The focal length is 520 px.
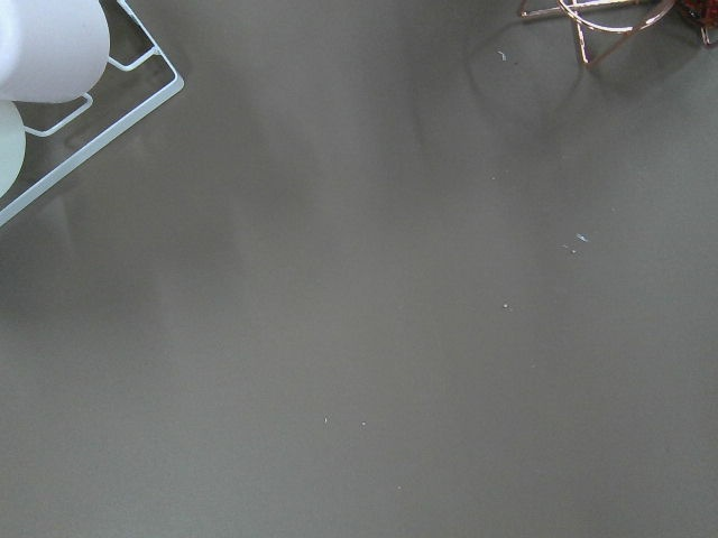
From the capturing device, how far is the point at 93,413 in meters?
0.371

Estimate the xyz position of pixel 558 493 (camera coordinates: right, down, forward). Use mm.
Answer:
(142, 158, 372)

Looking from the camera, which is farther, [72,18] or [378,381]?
[378,381]

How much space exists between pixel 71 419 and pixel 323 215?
0.759 feet

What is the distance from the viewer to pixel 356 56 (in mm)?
371

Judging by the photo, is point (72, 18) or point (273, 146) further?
point (273, 146)

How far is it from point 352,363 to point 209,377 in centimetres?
10.3

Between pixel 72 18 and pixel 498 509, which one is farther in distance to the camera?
pixel 498 509

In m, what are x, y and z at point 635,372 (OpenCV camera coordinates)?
(0.197, 0.072, 0.372)

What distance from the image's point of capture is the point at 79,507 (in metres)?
0.371

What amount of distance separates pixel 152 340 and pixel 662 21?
43.0cm

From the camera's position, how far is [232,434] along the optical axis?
371mm

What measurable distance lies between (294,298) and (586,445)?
233 mm

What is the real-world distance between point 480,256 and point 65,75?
0.275 metres

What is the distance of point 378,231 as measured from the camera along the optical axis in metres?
0.371

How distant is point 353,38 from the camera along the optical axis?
0.371 meters

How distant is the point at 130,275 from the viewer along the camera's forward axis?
1.218 feet

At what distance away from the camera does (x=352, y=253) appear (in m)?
0.371

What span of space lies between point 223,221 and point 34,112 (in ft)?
0.505

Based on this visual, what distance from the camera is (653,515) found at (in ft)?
1.222

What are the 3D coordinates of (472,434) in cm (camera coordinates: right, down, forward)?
(8.1, 11.6, 37.2)
